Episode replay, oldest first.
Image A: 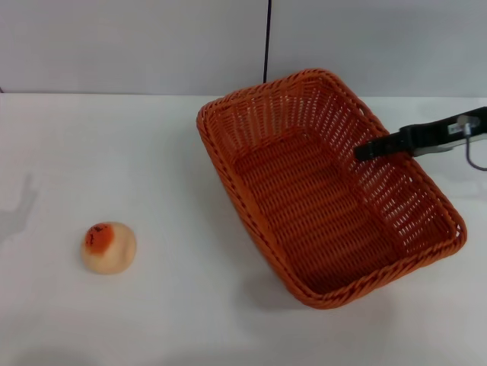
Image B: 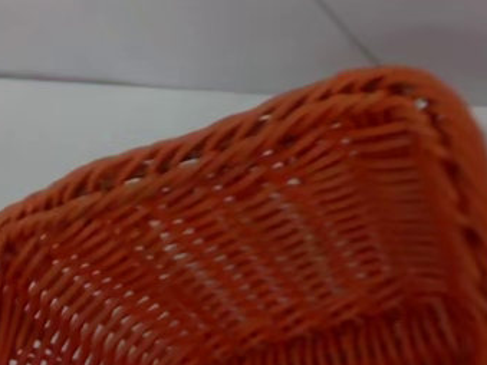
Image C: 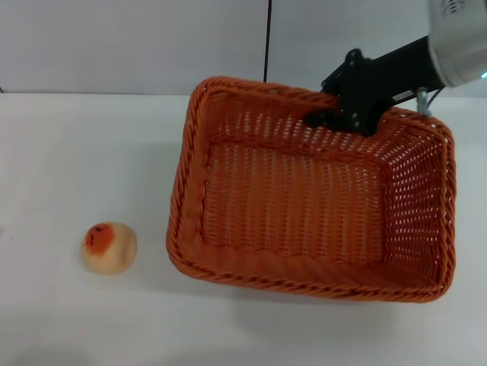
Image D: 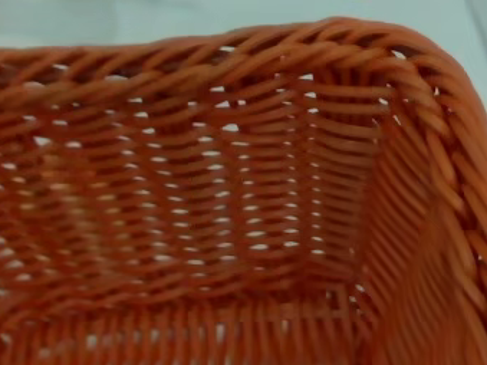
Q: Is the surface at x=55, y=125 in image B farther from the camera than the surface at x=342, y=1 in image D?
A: No
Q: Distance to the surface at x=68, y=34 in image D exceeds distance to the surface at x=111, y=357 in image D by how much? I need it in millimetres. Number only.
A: 182
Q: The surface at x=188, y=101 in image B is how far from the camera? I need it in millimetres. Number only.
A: 455
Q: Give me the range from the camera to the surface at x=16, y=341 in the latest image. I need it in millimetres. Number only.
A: 353
